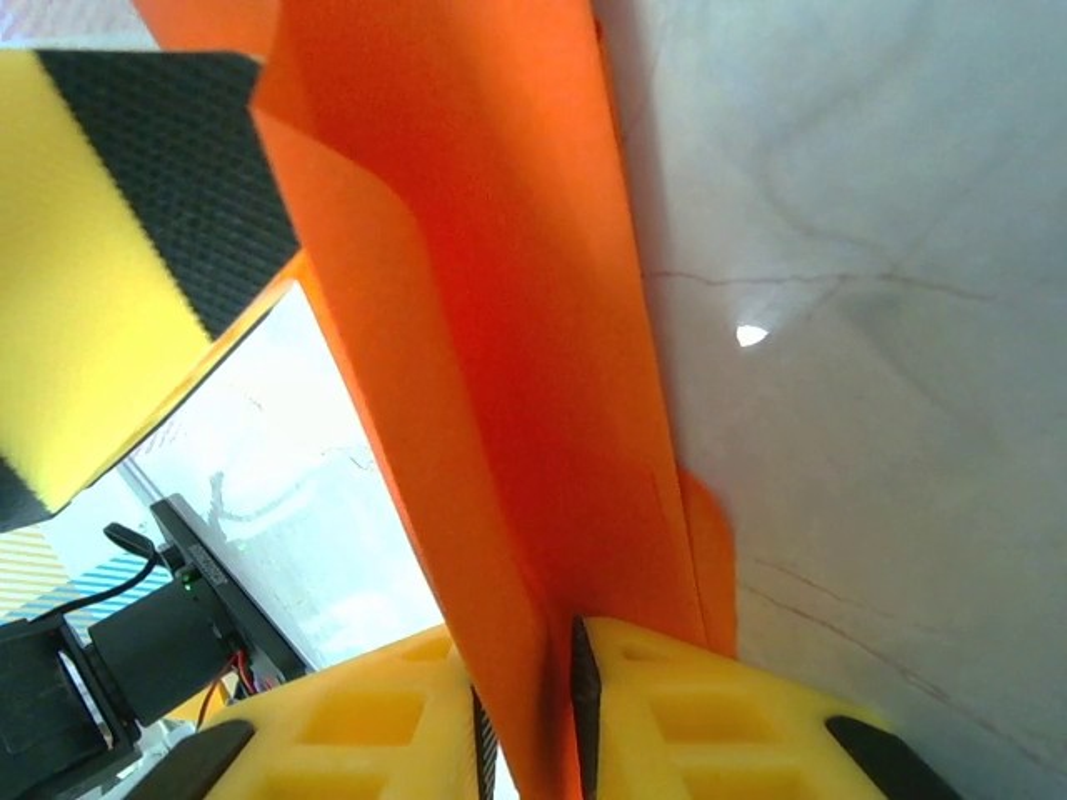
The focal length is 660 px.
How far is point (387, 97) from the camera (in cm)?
6.4
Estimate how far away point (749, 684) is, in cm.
6.8
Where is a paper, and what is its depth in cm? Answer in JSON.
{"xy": [499, 334], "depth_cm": 7.1}
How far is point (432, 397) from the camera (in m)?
0.07
